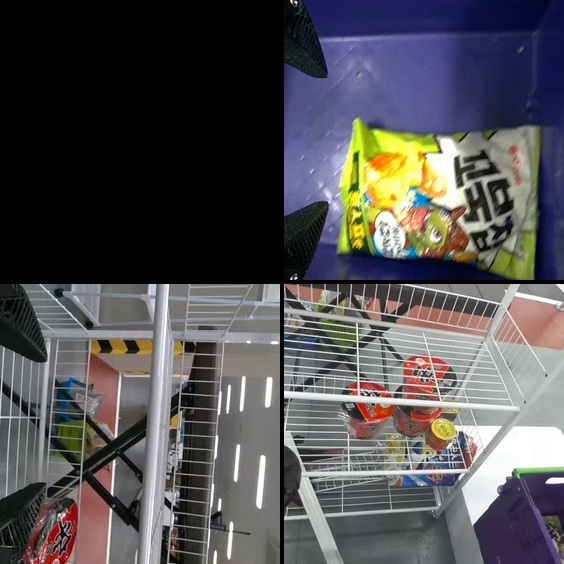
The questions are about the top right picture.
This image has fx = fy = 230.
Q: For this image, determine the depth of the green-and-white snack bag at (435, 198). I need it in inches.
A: 9.8 in
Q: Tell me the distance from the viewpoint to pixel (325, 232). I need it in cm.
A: 31.7 cm
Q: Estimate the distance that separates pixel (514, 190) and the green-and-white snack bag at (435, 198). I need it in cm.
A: 8.3 cm
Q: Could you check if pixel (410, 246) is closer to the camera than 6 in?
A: No
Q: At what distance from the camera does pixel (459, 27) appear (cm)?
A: 31.0 cm
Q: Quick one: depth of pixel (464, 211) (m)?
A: 0.242 m
